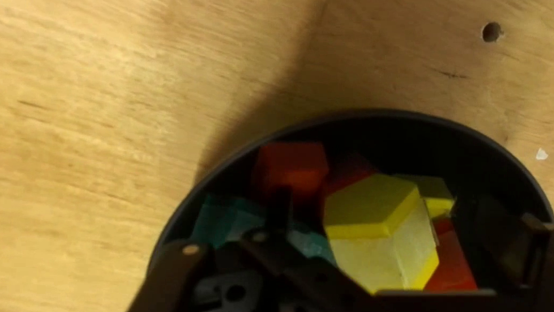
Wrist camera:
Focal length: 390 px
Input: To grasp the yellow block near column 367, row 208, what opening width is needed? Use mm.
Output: approximately 36 millimeters
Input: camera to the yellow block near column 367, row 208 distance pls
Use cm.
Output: approximately 15.1 centimeters
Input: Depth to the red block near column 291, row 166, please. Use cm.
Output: approximately 16.5 centimeters
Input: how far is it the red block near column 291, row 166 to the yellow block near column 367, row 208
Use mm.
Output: approximately 38 millimeters
